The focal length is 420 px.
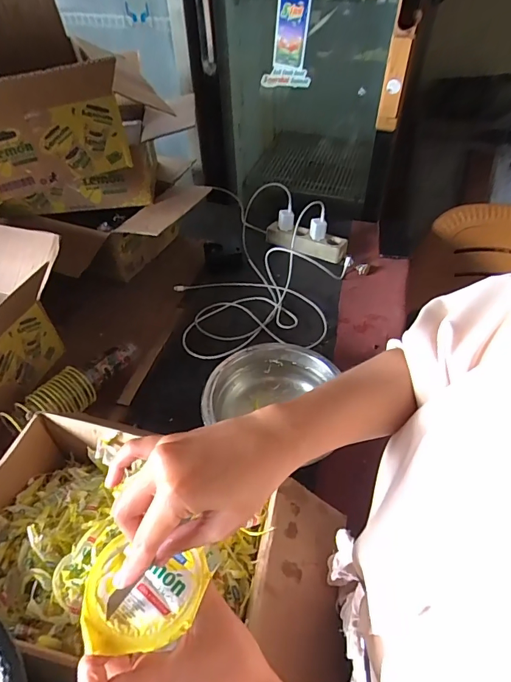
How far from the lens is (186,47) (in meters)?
0.997

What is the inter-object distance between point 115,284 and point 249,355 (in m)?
0.387

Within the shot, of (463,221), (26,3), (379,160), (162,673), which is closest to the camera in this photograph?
(162,673)

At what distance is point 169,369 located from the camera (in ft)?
2.488

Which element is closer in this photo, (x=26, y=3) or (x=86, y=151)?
(x=86, y=151)

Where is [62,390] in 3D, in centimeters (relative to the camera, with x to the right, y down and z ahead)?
(-30.8, 7.9, 67.1)

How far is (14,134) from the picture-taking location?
65.7 cm

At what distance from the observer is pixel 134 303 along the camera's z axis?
89.6cm

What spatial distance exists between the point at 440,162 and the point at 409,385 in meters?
1.446

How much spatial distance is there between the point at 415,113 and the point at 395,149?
0.363 ft

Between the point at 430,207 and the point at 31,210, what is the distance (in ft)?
4.556

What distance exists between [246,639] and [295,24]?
1.178 metres

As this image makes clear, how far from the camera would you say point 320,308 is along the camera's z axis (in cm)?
88.5

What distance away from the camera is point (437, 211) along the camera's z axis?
1.646 m

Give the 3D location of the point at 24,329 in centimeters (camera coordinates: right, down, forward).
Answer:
(-38.7, -2.0, 70.6)

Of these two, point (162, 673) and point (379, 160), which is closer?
point (162, 673)

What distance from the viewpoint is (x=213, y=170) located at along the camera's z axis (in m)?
1.307

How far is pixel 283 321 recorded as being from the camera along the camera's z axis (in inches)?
33.46

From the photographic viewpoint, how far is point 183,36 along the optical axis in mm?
983

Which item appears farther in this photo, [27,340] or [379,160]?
[379,160]

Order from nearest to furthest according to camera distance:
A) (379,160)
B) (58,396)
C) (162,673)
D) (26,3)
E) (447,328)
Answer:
(162,673) < (447,328) < (58,396) < (26,3) < (379,160)

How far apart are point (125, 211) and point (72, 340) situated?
0.319 metres

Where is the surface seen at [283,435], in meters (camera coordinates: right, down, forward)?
(0.018, 0.060, 0.271)
